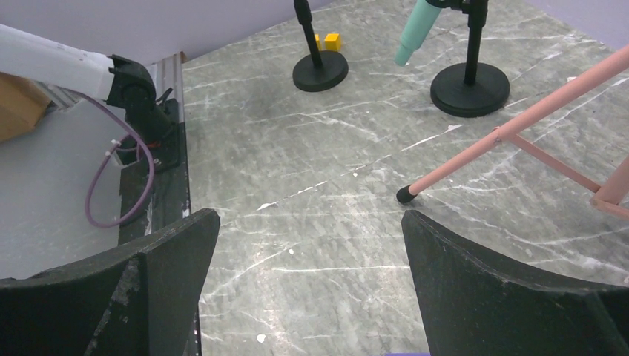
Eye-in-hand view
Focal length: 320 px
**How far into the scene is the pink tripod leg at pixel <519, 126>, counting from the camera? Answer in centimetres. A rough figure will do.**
27

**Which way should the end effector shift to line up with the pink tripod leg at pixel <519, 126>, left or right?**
right

